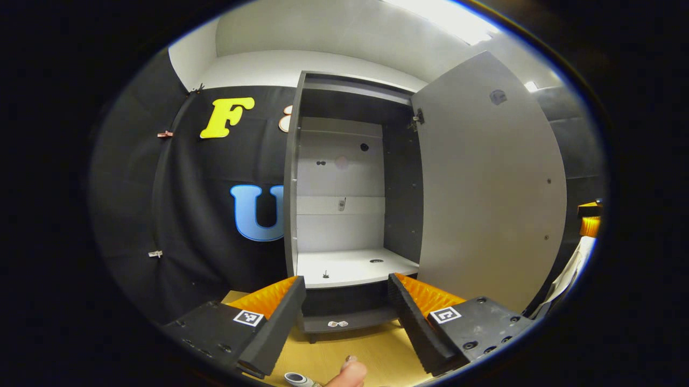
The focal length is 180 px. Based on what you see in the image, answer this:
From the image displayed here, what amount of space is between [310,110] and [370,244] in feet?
2.173

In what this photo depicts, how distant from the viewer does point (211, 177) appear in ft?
2.188

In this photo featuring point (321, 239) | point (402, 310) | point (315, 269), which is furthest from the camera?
point (321, 239)

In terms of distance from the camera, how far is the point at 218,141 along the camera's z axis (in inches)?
27.01

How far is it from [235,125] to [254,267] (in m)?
0.849

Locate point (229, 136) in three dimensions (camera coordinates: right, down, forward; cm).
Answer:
(-59.6, -35.2, 71.0)

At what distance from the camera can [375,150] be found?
28.25 inches

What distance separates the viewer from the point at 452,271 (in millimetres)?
308

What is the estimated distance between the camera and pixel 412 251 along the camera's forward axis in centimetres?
49.6

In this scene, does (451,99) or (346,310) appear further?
(346,310)

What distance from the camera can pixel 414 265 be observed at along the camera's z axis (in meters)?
0.453

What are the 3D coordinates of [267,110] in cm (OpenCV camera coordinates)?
(-43.2, -54.7, 79.9)

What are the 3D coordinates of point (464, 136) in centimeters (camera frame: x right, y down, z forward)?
(26.6, -14.8, 29.1)

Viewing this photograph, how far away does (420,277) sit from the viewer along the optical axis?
1.382 feet

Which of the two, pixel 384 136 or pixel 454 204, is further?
pixel 384 136

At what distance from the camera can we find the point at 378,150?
0.721 m

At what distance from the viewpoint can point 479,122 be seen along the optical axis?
0.241 metres

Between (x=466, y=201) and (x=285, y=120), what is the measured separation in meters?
0.930

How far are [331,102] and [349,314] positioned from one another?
2.686 ft

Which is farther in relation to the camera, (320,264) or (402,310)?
(320,264)

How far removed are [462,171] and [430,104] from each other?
24.3 centimetres

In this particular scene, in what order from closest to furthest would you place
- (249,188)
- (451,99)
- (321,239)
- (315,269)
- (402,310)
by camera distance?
(402,310) < (451,99) < (315,269) < (321,239) < (249,188)

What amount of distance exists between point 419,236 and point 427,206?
4.44 inches
